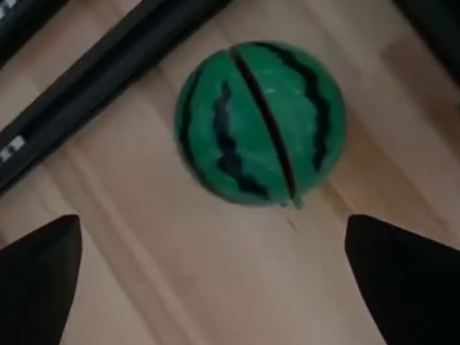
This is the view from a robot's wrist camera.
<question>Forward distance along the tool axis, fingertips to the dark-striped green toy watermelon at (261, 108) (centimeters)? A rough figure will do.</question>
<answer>About 4 centimeters</answer>
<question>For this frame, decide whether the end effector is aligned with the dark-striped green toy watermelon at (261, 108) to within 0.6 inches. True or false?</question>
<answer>False</answer>
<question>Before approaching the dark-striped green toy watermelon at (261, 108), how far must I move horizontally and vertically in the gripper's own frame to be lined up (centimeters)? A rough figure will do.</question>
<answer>2 centimeters to the right, 3 centimeters up</answer>
